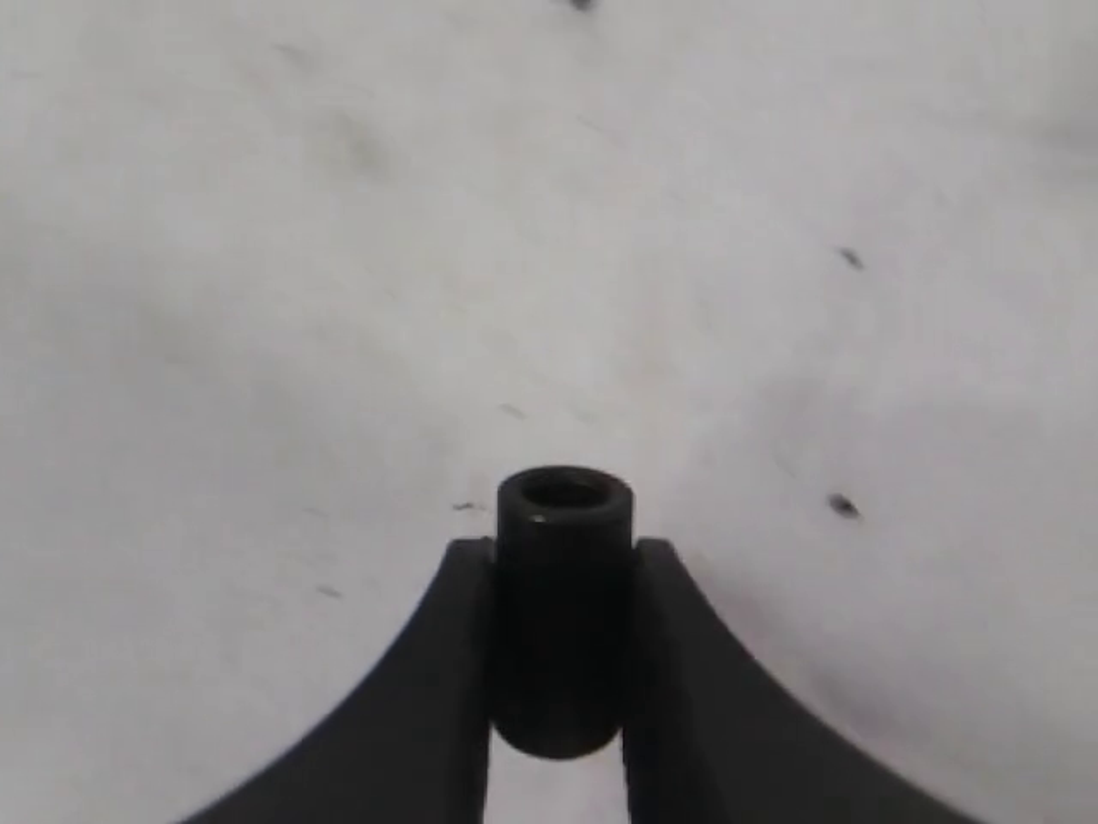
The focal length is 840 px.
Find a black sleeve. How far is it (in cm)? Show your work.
Position in the image: (565, 620)
Opposite edges: (552, 759), (570, 466)
Apparent span = sqrt((570 - 552)^2 + (759 - 466)^2) = 294 px
Actual span ≈ 3.8 cm
Distance from the camera = focal length * actual span / apparent span = 840 * 3.8 / 294 = 10.9 cm
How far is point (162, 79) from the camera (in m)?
0.269
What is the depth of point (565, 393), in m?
0.207
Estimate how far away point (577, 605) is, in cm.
10.4
